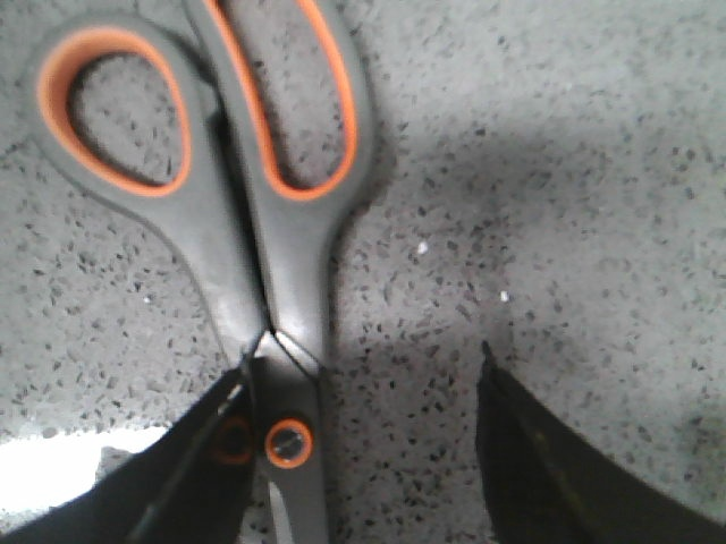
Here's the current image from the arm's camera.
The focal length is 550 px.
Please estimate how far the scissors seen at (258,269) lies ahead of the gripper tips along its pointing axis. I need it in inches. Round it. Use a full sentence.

The fingertips would draw level with the scissors seen at (258,269) after a forward move of 1 inch.

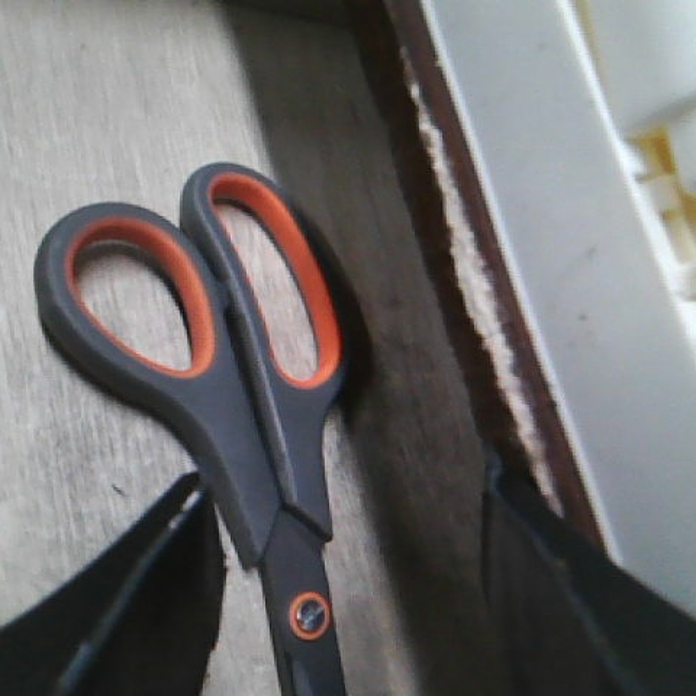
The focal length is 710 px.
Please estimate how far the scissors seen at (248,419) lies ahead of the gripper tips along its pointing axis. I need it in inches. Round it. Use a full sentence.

The fingertips would draw level with the scissors seen at (248,419) after a forward move of 2 inches.

